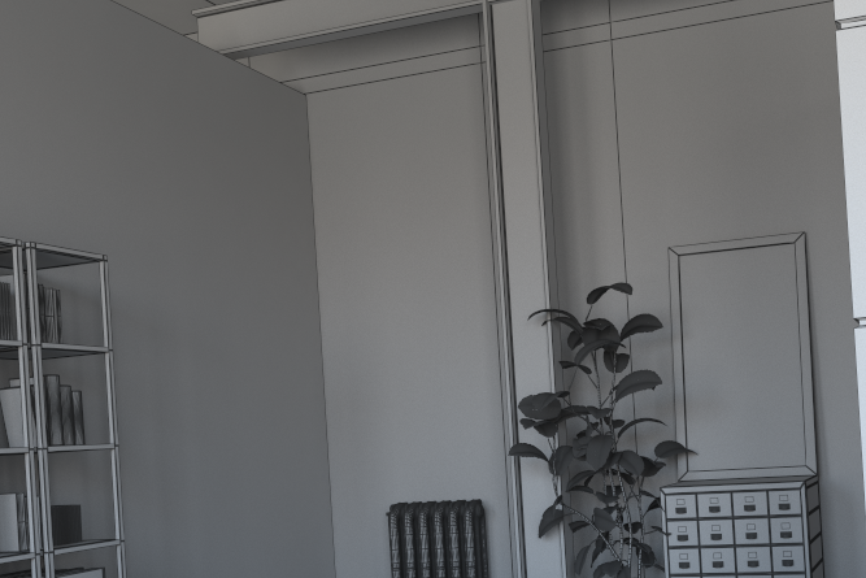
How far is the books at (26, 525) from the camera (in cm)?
484.6
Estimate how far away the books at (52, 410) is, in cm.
487.1
